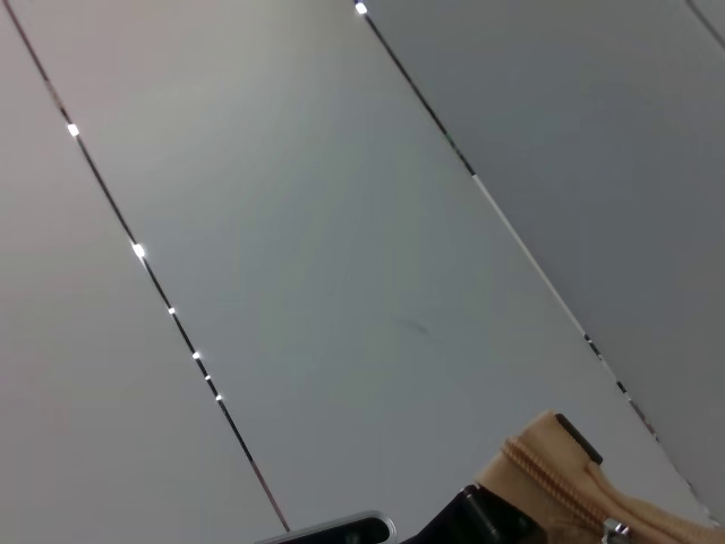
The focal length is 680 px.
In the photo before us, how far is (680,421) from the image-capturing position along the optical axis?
0.728 metres

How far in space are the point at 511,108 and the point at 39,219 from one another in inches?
21.64

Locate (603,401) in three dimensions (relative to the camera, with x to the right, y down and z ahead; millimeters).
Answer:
(265, 146, 786)

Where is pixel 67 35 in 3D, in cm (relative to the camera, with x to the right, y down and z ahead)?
(-38.5, -30.2, 88.0)

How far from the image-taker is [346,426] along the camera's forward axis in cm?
76.1

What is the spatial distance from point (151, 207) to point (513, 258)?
0.437 meters

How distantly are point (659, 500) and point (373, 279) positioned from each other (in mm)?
400

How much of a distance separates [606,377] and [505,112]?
324 millimetres

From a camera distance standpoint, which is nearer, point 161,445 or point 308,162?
point 161,445

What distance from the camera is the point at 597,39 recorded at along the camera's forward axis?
57.2 cm

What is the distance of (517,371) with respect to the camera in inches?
31.09

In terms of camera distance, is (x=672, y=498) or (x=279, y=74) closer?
(x=672, y=498)

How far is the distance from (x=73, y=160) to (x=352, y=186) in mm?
336

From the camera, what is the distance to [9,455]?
724 millimetres

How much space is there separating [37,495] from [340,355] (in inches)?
13.56

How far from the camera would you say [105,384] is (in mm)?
754

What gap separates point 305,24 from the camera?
2.974 ft

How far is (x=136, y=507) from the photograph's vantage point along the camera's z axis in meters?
0.721

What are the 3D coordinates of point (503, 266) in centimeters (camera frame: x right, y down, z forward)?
(16.0, -0.8, 82.4)

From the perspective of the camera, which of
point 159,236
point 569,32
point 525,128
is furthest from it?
point 159,236

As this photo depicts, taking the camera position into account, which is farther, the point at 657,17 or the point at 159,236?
the point at 159,236

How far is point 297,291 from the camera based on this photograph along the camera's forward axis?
2.627ft

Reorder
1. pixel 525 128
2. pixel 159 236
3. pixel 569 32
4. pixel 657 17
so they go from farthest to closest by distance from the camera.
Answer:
1. pixel 159 236
2. pixel 525 128
3. pixel 569 32
4. pixel 657 17
